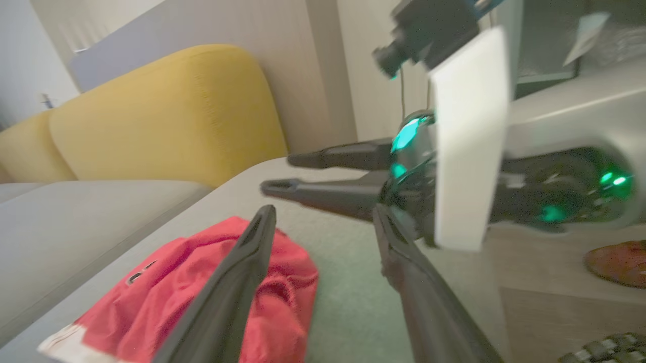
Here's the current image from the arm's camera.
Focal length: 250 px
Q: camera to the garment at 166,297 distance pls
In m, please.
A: Somewhere near 0.190 m.
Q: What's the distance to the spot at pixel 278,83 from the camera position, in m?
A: It's about 0.847 m away.
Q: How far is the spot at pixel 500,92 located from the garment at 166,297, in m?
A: Straight line: 0.242 m.
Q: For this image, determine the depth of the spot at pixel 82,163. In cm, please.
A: Somewhere near 110.5 cm.
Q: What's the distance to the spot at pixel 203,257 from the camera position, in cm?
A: That's 19.6 cm.
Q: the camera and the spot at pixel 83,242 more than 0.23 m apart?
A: Yes
